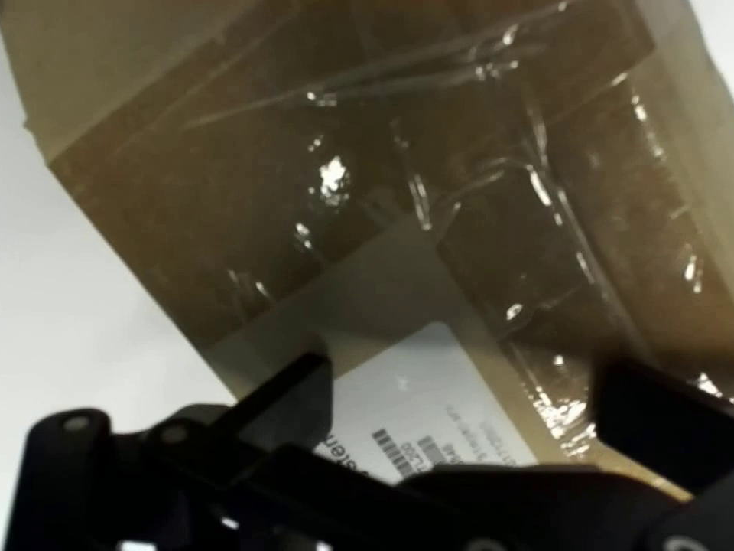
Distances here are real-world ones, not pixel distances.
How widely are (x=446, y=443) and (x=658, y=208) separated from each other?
0.079 metres

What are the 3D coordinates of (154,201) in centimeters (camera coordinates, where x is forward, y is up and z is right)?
(13.8, 1.8, -5.3)

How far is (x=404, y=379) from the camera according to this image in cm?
14.9

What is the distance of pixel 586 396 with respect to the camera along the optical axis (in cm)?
14.7

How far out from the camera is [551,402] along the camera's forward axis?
0.148 meters

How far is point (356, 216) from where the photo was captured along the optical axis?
13.5cm

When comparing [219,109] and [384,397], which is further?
[384,397]

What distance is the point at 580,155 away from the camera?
0.126 meters

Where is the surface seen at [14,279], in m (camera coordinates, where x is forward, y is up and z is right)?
(0.173, -0.001, -0.112)

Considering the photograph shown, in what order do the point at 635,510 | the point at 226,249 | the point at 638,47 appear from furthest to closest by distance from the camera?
the point at 226,249, the point at 638,47, the point at 635,510

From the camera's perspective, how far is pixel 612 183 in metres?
0.128

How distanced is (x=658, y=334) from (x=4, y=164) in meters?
0.187

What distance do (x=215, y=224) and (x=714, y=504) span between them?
0.113 m

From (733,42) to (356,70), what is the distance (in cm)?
11.4

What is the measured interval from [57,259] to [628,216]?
16.3cm

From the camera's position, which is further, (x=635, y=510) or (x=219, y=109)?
(x=219, y=109)

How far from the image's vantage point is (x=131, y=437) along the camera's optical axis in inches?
3.89

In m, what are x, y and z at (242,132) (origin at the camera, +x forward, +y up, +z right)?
(0.130, 0.034, -0.029)

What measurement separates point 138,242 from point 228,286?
1.00 inches

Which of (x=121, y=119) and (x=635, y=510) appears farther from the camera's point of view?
(x=121, y=119)

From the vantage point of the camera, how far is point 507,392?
0.148 m

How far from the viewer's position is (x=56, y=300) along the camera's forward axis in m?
0.177

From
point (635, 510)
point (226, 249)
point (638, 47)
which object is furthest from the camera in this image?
point (226, 249)
